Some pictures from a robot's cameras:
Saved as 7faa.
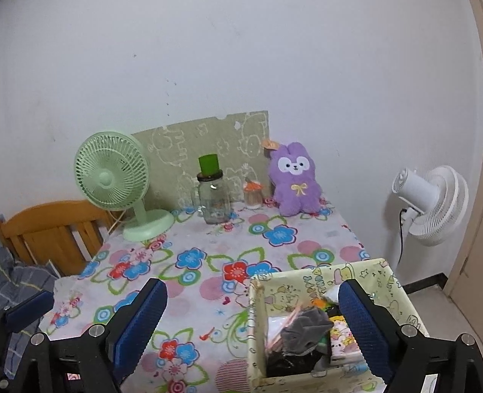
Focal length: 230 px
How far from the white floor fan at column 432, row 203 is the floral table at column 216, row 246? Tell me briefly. 67.9 cm or so.
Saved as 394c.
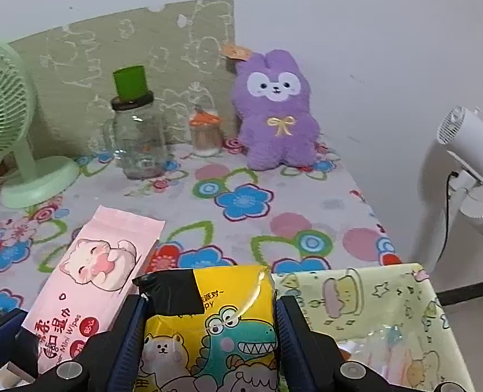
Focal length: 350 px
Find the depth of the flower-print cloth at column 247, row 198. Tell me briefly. 50.0 cm, roughly.
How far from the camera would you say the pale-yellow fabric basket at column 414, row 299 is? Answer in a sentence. That's 22.6 cm.
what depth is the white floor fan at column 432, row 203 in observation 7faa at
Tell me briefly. 56.8 cm or so.
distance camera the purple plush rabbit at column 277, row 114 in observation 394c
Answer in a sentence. It's 54.5 cm away.
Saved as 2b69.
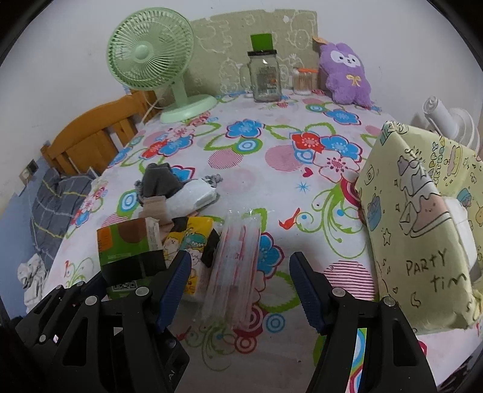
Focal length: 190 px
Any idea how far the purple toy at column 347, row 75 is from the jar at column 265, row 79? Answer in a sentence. The distance is about 21.7 cm.
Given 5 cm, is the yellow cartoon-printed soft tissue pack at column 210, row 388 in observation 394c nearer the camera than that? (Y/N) N
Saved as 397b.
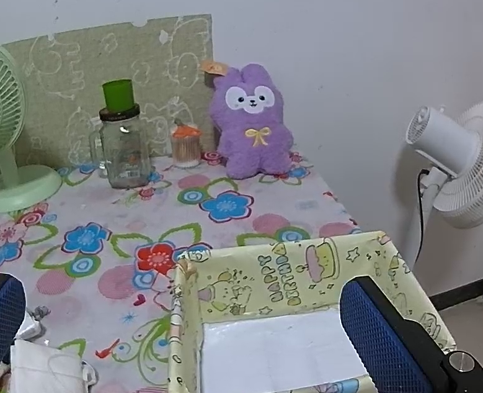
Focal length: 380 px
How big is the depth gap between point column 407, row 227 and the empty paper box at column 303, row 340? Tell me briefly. 66.2 cm behind.
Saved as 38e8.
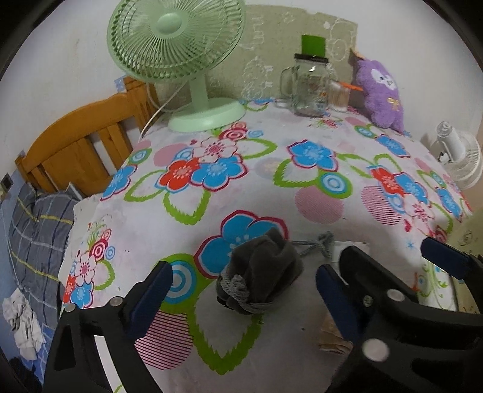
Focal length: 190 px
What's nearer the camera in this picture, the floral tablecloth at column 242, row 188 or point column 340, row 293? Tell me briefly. Point column 340, row 293, by the look of it.
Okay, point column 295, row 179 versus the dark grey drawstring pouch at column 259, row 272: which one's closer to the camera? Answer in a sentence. The dark grey drawstring pouch at column 259, row 272 is nearer the lens.
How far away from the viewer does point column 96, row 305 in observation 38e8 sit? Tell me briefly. Roughly 12.3 cm.
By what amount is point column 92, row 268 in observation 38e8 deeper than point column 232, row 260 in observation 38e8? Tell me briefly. 3.9 cm, approximately.
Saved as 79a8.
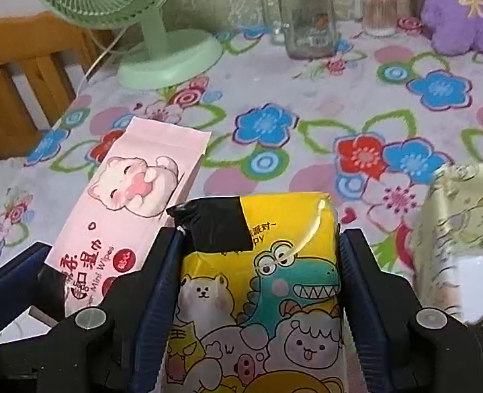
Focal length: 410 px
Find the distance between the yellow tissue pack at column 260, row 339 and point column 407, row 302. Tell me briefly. Estimated: 3.6 cm.
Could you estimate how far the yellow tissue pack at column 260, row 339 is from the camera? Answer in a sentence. That's 9.8 cm.
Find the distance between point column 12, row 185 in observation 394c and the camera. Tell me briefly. About 55.5 cm.
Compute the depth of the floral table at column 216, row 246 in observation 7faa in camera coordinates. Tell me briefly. Maybe 55.0 cm.
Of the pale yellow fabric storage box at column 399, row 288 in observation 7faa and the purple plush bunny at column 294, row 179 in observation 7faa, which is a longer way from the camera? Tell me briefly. Farther: the purple plush bunny
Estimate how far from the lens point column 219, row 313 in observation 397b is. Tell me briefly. 35.5 cm or so.
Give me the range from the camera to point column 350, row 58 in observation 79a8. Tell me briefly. 53.3 cm, roughly.
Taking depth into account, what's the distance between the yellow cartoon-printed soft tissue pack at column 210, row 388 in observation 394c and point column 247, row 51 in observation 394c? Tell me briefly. roughly 60.1 cm
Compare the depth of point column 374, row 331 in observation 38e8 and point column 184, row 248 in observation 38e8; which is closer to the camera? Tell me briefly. Looks like point column 374, row 331 in observation 38e8.
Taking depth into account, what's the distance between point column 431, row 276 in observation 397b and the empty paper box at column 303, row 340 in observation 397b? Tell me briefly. Looks like 101.9 cm.
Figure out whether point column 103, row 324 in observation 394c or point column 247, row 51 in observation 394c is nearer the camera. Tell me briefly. Point column 103, row 324 in observation 394c, I think.
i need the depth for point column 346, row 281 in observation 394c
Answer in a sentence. That's 23.3 cm.
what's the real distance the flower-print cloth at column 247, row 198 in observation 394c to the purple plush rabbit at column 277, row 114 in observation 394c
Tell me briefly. Around 15.1 cm.
